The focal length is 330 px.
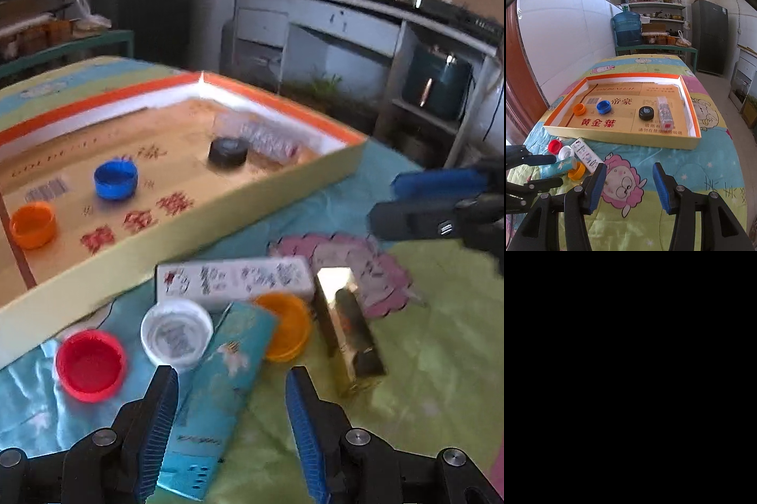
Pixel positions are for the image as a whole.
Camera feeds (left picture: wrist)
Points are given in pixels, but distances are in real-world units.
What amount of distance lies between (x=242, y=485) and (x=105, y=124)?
32.5 cm

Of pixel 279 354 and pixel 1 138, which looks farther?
pixel 1 138

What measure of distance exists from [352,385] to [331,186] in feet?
0.547

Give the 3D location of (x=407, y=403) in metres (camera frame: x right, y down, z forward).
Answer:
(0.073, 0.068, 0.128)

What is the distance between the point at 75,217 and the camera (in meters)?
0.187

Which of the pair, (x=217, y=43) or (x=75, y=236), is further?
(x=217, y=43)

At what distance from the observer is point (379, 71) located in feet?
4.197

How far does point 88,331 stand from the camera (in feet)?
0.412

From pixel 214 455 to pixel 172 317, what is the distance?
2.41 inches

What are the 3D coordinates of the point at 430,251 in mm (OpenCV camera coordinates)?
(127, -3, 210)

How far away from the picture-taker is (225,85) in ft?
1.111

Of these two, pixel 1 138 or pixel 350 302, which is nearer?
pixel 350 302

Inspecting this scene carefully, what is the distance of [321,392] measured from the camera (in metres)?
0.130

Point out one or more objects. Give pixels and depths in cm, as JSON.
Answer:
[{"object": "shiny gold box", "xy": [349, 331], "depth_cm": 13.5}, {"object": "teal box", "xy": [221, 393], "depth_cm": 11.2}, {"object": "white printed box", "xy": [234, 279], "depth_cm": 15.6}, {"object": "white cap", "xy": [176, 333], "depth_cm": 13.3}, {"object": "red cap", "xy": [91, 363], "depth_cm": 12.0}]

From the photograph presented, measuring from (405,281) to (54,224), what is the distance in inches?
8.45

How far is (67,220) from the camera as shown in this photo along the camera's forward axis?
0.184 metres

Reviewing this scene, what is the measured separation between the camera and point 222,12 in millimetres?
1841

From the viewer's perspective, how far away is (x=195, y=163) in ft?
0.800
